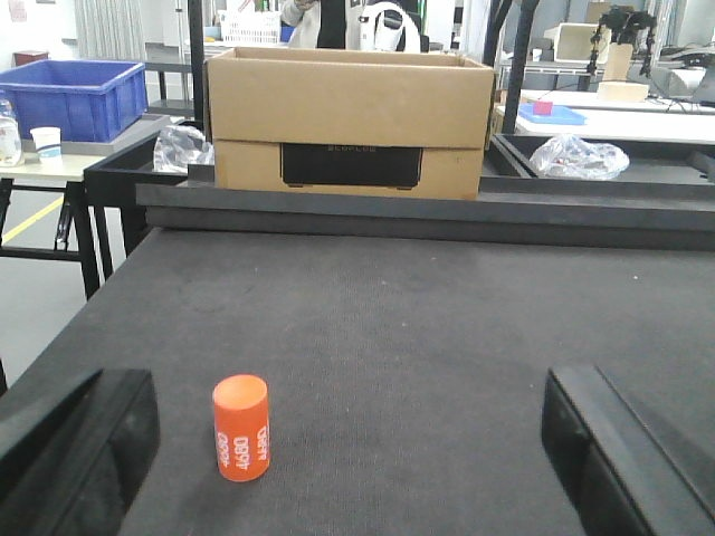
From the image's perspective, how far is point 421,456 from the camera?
518 millimetres

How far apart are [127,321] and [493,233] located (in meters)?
0.608

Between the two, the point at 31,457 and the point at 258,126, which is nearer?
the point at 31,457

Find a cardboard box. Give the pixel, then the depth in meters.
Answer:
[350,122], 0.922 meters

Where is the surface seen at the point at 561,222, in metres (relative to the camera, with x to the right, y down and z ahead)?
(0.369, -0.038, 0.963)

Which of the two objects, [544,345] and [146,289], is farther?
[146,289]

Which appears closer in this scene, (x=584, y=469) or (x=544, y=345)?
(x=584, y=469)

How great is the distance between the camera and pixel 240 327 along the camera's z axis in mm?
706

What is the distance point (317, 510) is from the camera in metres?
0.458

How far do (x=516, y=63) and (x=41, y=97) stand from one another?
144.8cm

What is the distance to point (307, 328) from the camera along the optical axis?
70.9cm

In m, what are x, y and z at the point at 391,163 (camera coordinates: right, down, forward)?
(0.077, -0.140, 0.961)

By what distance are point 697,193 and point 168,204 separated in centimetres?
110.5

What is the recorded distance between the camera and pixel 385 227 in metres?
0.974

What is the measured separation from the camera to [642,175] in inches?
66.56

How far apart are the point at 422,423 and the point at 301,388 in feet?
0.442

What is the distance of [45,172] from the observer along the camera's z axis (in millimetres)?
1397

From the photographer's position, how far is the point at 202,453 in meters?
0.510

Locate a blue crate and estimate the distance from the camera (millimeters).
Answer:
[73,98], 1499 millimeters
